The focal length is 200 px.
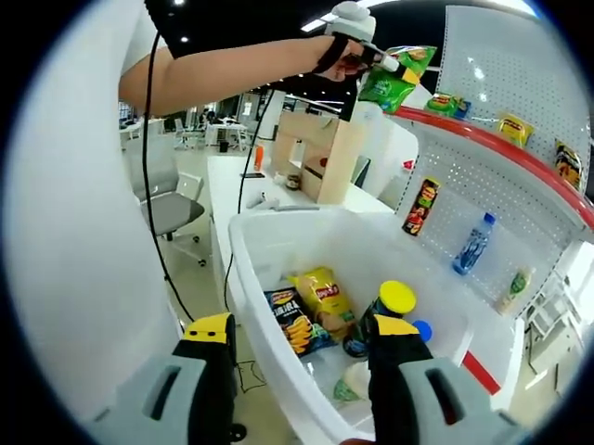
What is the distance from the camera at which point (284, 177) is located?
1.207 metres

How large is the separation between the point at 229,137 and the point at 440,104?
5.717 metres

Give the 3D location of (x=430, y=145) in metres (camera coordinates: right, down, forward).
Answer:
(0.483, -0.304, 0.611)

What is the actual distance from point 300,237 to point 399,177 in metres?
2.780

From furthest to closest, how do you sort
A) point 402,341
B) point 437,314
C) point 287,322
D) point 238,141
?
1. point 238,141
2. point 287,322
3. point 437,314
4. point 402,341

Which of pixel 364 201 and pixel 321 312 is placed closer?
pixel 321 312

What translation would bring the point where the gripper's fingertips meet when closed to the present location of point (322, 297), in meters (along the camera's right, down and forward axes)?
(0.025, 0.113, 0.291)

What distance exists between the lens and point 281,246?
0.436 meters

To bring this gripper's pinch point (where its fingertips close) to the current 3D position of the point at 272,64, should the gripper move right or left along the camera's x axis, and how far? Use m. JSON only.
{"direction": "left", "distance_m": 0.058}

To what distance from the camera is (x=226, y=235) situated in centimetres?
65.1

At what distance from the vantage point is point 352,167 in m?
1.066

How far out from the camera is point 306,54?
8.13 inches

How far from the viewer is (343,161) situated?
1.016m

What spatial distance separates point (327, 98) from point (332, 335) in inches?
230.20

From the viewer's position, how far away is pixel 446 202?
577 mm

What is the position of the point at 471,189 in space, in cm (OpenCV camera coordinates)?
(56.6, -11.4, 49.0)

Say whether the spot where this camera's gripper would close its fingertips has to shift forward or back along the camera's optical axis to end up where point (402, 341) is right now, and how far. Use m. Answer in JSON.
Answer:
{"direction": "back", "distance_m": 0.061}

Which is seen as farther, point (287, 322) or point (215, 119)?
point (215, 119)

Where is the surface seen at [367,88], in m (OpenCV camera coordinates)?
(0.117, -0.261, 0.302)

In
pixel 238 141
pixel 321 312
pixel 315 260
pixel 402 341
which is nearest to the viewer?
pixel 402 341

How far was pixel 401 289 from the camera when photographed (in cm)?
29.5

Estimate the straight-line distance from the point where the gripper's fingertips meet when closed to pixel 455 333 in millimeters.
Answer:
286

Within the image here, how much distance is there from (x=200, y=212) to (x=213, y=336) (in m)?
1.395

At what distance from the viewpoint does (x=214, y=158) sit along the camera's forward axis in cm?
147.6

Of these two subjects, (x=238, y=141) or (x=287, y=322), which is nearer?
(x=287, y=322)

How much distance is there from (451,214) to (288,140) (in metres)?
1.179

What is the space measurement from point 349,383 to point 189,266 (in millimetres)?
1491
